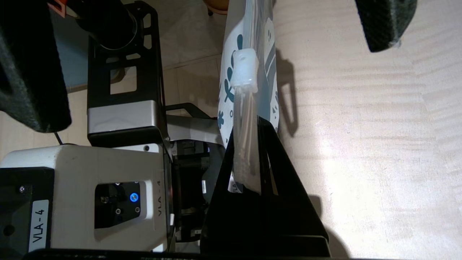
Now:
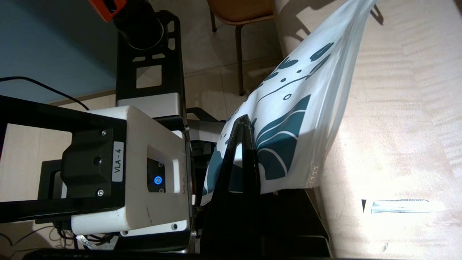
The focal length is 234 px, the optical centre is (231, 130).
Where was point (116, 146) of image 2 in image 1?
[36, 207]
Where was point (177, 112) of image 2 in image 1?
[153, 123]
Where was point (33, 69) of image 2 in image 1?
hidden
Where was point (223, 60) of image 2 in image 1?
[220, 47]
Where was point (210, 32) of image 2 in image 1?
[206, 16]
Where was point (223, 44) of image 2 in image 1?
[219, 30]
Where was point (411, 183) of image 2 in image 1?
[412, 249]
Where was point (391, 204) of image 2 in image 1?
out of view
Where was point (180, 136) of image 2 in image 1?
[156, 151]
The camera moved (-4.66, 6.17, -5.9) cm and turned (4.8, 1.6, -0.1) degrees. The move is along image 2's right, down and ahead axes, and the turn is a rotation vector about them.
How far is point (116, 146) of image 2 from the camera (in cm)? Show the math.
Same point in image 1: (36, 207)
Lens distortion: small
Corrected for the turn = (36, 207) rotated by (-4.8, -1.6, 0.1) degrees = (18, 231)
Parallax in x = 18 - 116 = -98 px
Pixels from centre = 18 - 231 = -213 px
Depth = (focal length * move right - pixels from centre * move ahead) / parallax = (234 * (-4.66) - (-213) * (-5.9)) / (-98) = (-1090.44 - 1256.7) / (-98) = -2347.14 / (-98) = 24.0 cm
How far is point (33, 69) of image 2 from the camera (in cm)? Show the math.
Same point in image 1: hidden, so can't triangulate
Depth by eye ≈ 98.0 cm
